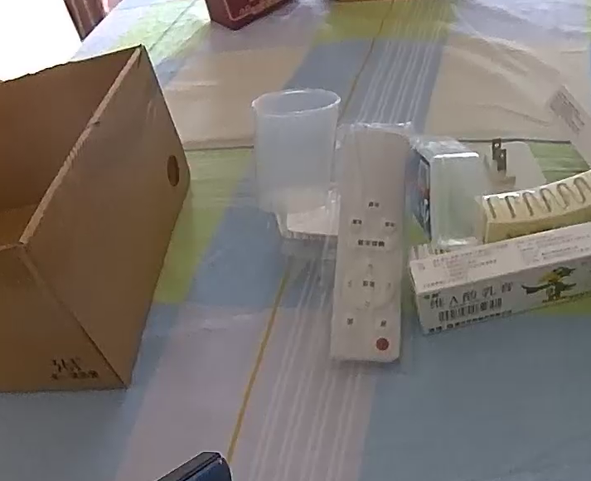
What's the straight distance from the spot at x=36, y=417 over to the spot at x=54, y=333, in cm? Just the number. 8.0
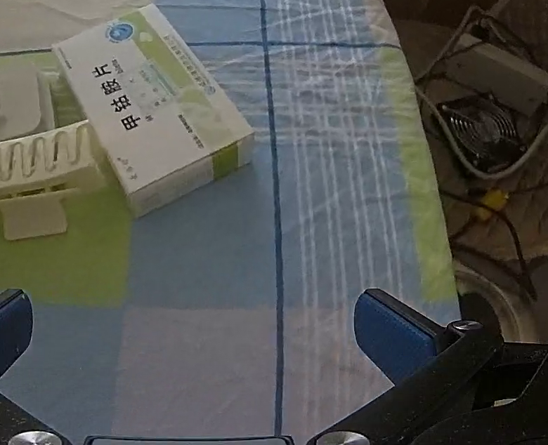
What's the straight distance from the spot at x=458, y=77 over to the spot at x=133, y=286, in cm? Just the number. 62.8
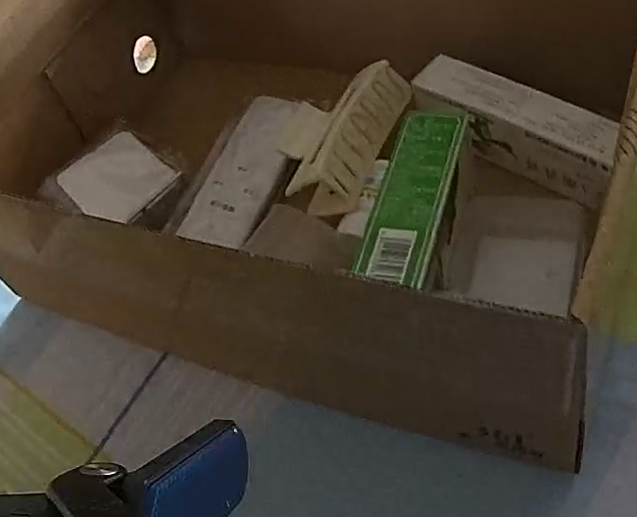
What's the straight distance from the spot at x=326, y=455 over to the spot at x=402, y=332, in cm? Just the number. 11.4
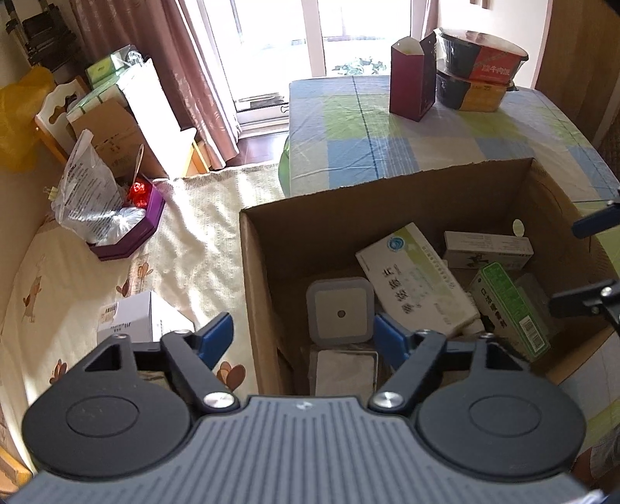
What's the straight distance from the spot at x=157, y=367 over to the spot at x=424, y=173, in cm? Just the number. 24.5
